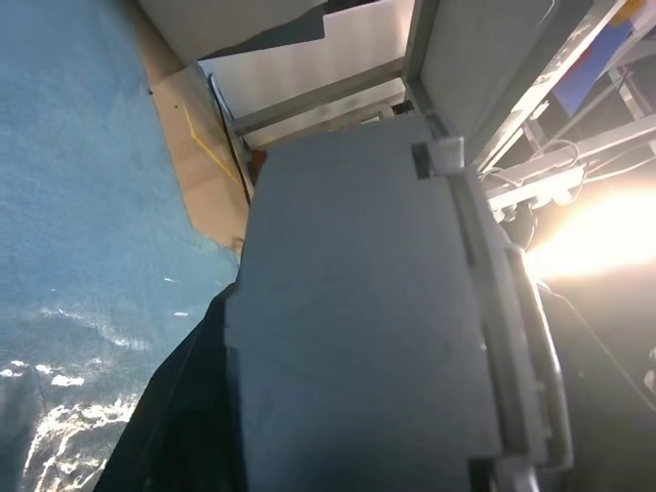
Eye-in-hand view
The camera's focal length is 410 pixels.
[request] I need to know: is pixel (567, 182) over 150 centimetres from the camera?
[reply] No
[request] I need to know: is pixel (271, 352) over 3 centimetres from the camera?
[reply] Yes
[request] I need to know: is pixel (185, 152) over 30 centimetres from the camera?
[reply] Yes
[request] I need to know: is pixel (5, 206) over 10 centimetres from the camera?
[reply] Yes
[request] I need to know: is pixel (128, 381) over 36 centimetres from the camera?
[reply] No
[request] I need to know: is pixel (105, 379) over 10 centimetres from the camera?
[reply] Yes
